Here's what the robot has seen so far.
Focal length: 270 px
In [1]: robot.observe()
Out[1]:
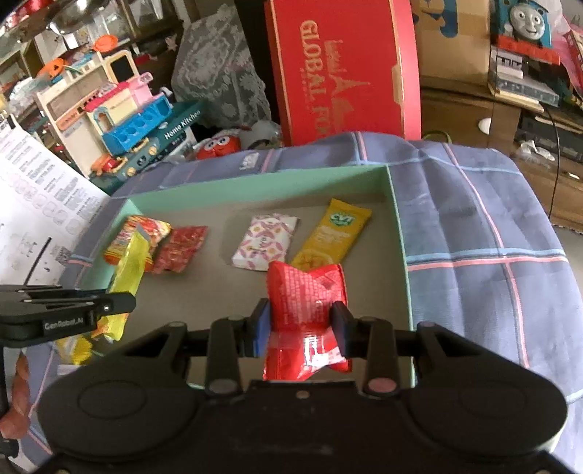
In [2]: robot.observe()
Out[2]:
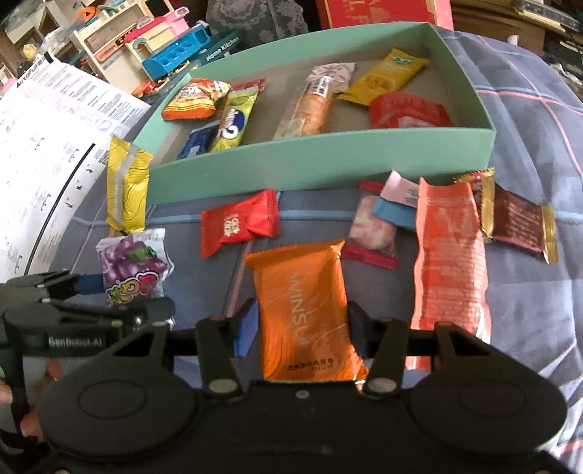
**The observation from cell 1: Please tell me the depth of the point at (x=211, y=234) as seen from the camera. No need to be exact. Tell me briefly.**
The point at (x=211, y=234) sits 34 centimeters from the camera.

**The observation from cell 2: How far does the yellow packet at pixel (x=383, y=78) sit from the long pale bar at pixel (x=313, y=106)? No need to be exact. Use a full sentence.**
The 3D distance between the long pale bar at pixel (x=313, y=106) and the yellow packet at pixel (x=383, y=78) comes to 10 centimeters.

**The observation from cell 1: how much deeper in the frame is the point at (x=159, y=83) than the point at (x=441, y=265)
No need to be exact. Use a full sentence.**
Seen from the camera, the point at (x=159, y=83) lies further off than the point at (x=441, y=265) by about 71 centimeters.

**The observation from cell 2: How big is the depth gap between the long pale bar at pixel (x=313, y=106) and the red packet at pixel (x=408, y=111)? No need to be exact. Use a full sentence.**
The difference in camera distance, the long pale bar at pixel (x=313, y=106) minus the red packet at pixel (x=408, y=111), is 3 centimeters.

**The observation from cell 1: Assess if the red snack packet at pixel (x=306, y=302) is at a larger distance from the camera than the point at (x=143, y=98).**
No.

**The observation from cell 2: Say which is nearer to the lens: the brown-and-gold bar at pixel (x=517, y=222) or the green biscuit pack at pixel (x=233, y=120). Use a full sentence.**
When the brown-and-gold bar at pixel (x=517, y=222) and the green biscuit pack at pixel (x=233, y=120) are compared by distance to the camera, the closer is the brown-and-gold bar.

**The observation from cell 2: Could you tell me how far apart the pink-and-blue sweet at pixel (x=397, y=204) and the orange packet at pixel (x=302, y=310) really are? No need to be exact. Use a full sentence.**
A straight line from the pink-and-blue sweet at pixel (x=397, y=204) to the orange packet at pixel (x=302, y=310) would be 10 centimeters long.

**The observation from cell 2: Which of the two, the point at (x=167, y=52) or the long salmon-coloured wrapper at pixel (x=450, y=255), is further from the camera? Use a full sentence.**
Of the point at (x=167, y=52) and the long salmon-coloured wrapper at pixel (x=450, y=255), the more remote from the camera is the point at (x=167, y=52).

